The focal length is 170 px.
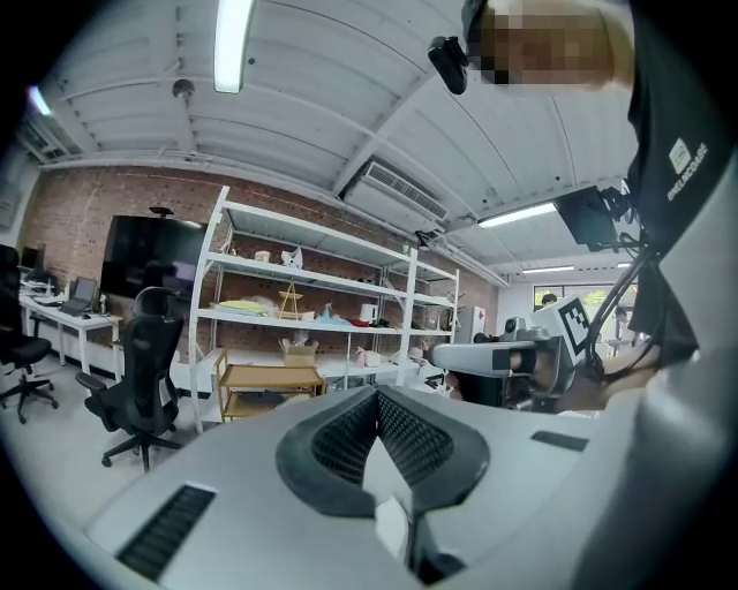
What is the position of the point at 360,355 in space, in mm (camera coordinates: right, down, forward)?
(-111, 584, 1661)

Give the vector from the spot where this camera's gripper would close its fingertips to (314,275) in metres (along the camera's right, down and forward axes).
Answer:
(-0.480, -0.222, 1.276)

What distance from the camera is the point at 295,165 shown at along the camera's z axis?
1769 millimetres

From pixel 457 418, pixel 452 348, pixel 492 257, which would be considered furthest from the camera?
pixel 492 257

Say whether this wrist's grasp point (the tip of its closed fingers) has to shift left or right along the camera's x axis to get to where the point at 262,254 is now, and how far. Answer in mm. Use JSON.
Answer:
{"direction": "left", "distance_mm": 863}

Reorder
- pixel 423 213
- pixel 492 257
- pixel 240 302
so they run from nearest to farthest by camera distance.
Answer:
pixel 240 302 < pixel 423 213 < pixel 492 257

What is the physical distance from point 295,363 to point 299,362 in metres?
0.029

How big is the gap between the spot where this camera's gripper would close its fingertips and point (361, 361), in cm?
166.3

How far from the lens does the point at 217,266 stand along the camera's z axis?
1429 mm

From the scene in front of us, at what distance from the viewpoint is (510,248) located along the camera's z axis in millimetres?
2957

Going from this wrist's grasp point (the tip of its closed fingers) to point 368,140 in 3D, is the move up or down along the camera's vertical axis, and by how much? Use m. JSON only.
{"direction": "up", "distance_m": 1.537}

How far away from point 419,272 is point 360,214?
1.113 m

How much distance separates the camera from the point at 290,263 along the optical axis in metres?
1.492

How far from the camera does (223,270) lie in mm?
1434

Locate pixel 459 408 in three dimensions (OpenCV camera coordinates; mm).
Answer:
(45, 58, 75)

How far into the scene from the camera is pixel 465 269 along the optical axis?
3.622 metres

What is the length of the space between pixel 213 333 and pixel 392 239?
8.467 feet

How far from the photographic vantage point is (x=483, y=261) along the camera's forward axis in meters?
3.679

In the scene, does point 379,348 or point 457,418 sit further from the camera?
point 379,348

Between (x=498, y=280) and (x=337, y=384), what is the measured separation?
4474 mm

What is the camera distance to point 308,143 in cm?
144.8

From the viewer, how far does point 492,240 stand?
2833 millimetres

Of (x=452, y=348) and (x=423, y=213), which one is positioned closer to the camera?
(x=452, y=348)

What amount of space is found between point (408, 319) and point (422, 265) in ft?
2.234

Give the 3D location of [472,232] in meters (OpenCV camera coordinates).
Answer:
(1.773, -1.136, 2.721)

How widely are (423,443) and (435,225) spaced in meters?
2.702

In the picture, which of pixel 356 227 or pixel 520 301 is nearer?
pixel 356 227
